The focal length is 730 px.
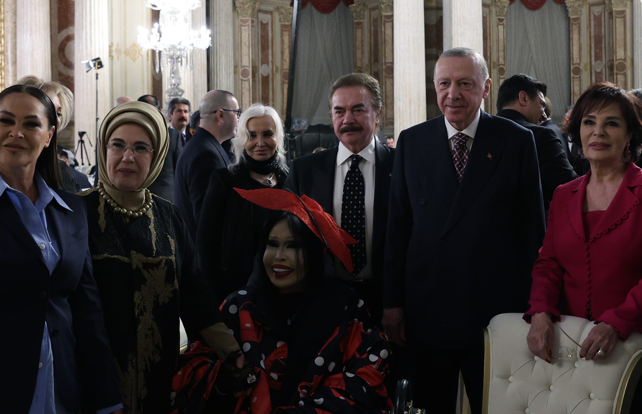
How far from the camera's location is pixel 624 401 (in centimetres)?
204

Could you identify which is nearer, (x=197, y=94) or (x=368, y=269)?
(x=368, y=269)

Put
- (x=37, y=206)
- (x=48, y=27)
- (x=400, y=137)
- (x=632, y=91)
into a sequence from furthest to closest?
(x=48, y=27), (x=632, y=91), (x=400, y=137), (x=37, y=206)

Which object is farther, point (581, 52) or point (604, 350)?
point (581, 52)

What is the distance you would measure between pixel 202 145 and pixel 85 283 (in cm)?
202

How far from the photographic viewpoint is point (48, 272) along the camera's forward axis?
2.01 meters

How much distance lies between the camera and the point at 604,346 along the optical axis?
210cm

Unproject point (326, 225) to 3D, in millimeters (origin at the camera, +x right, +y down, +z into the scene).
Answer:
(20, 68, 2681)

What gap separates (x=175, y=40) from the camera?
397 inches

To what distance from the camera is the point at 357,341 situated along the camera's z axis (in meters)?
2.54

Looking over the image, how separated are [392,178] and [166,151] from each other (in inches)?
35.2

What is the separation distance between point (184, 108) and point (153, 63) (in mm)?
5224

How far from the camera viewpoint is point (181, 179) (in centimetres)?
419

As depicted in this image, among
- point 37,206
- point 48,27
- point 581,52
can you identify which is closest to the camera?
point 37,206

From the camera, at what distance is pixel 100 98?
1073 cm

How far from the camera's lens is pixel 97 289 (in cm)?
222

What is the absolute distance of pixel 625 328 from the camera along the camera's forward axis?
213 cm

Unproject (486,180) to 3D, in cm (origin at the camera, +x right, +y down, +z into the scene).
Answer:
(61, -10, 265)

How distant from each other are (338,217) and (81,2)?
29.0 ft

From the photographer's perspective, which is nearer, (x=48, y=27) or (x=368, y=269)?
(x=368, y=269)

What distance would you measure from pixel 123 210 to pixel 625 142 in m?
1.64

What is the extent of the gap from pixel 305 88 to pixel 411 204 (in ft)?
40.3

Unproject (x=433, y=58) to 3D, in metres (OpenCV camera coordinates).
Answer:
(2.21, -2.91, 14.18)
